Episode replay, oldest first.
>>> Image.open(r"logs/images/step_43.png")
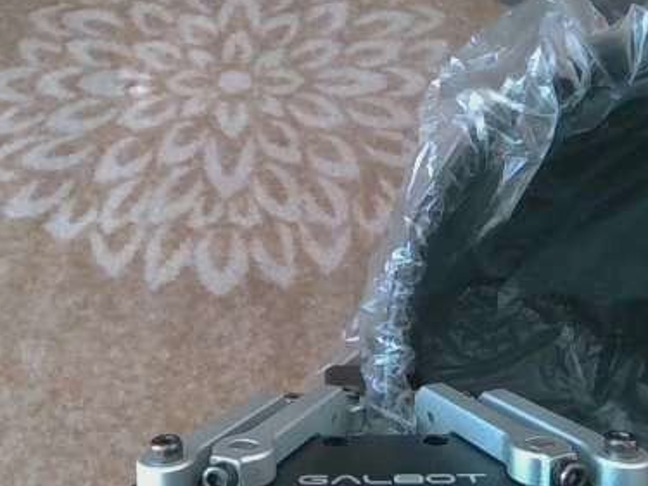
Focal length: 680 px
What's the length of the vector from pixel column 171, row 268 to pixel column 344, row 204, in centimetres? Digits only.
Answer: 15
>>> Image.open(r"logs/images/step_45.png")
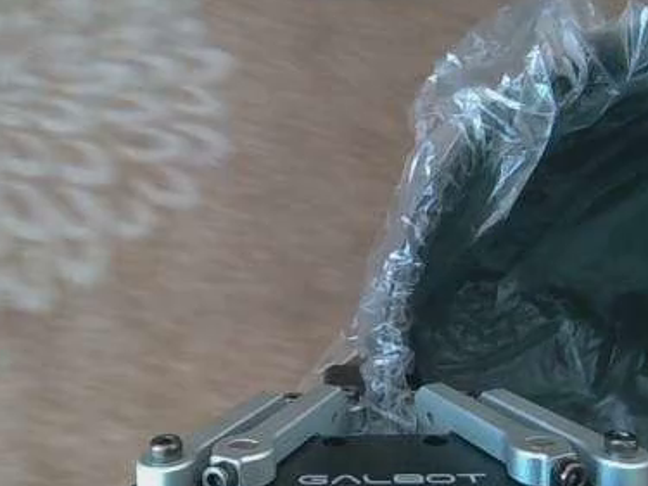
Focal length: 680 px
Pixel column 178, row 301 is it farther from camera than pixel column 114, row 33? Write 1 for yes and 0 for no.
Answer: 0
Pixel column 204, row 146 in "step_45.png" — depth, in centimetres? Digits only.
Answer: 58
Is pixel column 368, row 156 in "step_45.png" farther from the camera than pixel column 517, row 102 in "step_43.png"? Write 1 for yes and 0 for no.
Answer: 1
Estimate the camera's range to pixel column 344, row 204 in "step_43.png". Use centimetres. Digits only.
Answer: 57
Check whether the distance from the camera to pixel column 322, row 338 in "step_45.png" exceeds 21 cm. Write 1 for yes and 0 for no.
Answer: 1
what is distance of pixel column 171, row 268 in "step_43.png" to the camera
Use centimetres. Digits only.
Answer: 53
